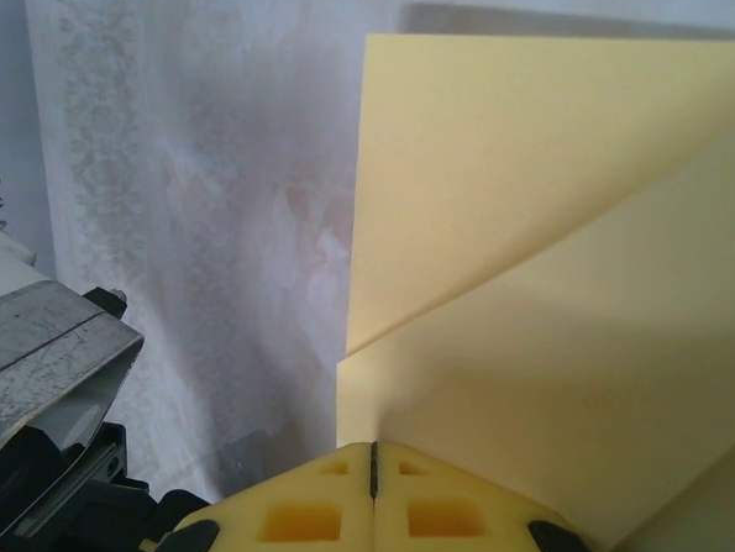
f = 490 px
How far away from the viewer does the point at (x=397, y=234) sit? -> Approx. 8.5 centimeters
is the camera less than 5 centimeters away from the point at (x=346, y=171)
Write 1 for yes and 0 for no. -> 0
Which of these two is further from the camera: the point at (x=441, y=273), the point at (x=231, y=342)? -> The point at (x=231, y=342)
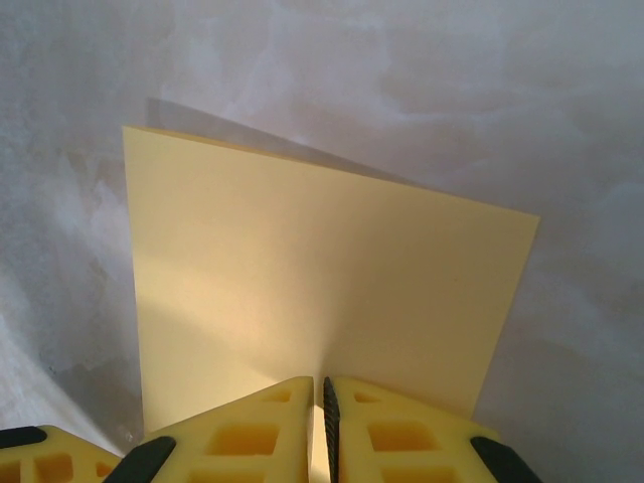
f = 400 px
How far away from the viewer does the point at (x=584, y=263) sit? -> Approx. 6.2 centimeters
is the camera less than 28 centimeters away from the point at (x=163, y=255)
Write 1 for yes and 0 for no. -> 1
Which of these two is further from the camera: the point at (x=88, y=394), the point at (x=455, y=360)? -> The point at (x=88, y=394)
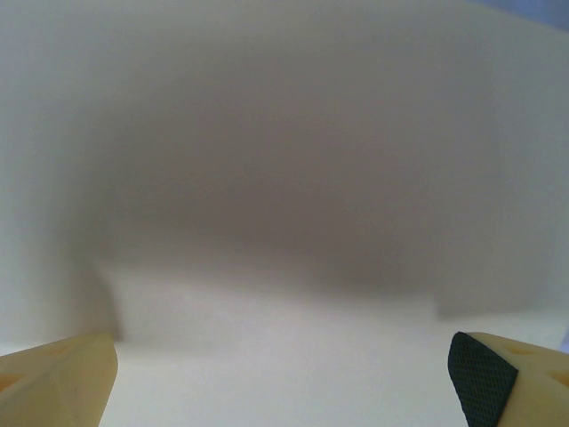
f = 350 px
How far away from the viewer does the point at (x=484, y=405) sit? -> Approx. 7.9 centimeters
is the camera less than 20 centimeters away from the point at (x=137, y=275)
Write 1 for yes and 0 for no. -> 1
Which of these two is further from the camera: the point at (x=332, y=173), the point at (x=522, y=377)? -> The point at (x=332, y=173)
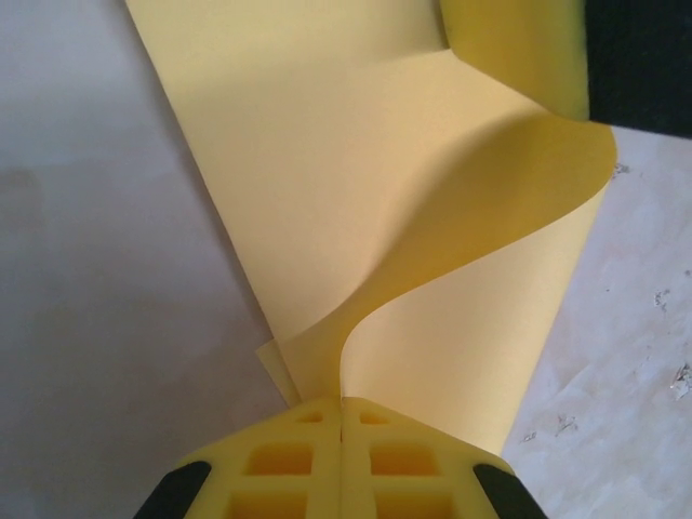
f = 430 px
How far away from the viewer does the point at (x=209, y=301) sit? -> Approx. 8.4 centimeters
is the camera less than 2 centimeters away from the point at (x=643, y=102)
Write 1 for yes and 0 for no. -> 0
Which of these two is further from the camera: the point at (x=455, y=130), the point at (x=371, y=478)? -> The point at (x=455, y=130)
